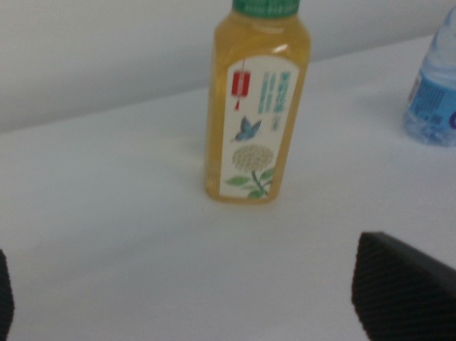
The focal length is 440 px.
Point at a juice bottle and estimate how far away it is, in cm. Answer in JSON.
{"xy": [256, 108], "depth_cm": 28.8}
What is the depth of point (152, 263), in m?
0.31
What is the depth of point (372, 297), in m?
0.11
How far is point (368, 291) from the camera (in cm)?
11.1
